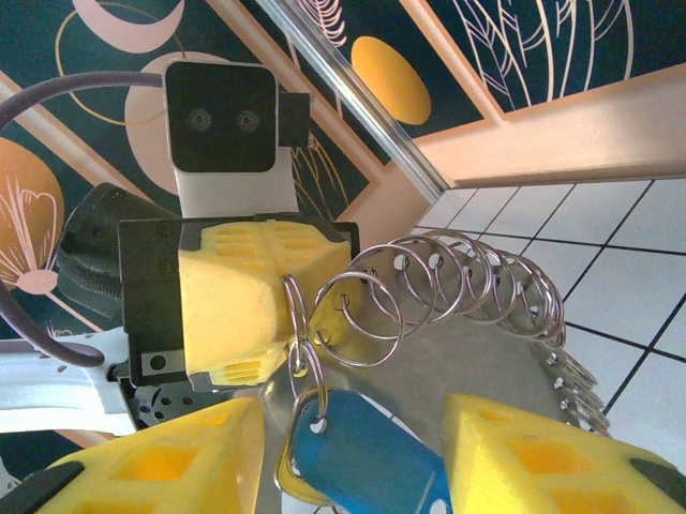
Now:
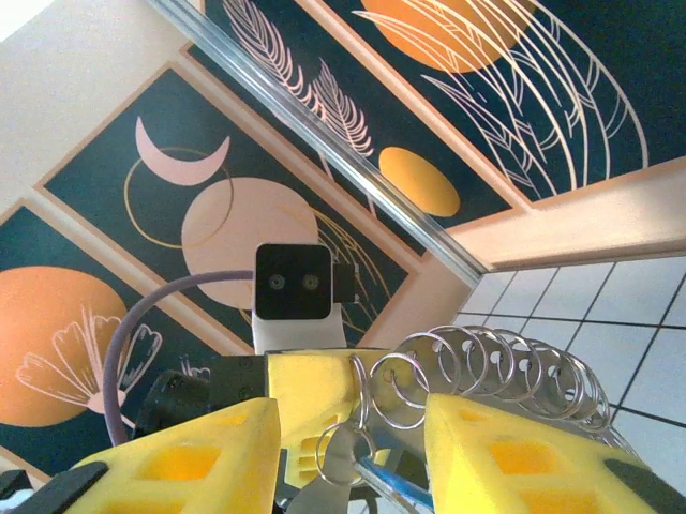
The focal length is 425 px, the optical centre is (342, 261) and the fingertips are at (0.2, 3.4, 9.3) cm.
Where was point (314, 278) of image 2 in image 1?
[253, 116]
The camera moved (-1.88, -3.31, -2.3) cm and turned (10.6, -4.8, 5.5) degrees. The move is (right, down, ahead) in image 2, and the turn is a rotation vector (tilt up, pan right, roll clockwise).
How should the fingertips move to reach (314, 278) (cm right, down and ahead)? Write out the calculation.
In image 1: (253, 116)
Lens distortion: small
Without the rotation = (253, 116) rotated by (-10.6, 4.8, -5.5) degrees = (284, 208)
Disparity in y = 208 - 278 = -70 px
Pixels from centre = 208 - 261 = -53 px
Depth = (focal length × move down - pixels from centre × move ahead) / disparity = (425 × (-3.31) - (-53) × (-2.3)) / (-70) = (-1406.75 - 121.9) / (-70) = -1528.65 / (-70) = 21.8 cm
Right of the camera = (x - centre x) × depth / focal length = (314 - 342) × 21.8 / 425 = -1.4 cm
Down from the camera = (y - centre y) × depth / focal length = (278 - 261) × 21.8 / 425 = 0.9 cm
From the fingertips = (right, down, depth) - fingertips = (-1.4, 0.9, 21.8) - (0.2, 3.4, 9.3) = (-1.6, -2.5, 12.5) cm
Would closing now pinch that exact spot? no
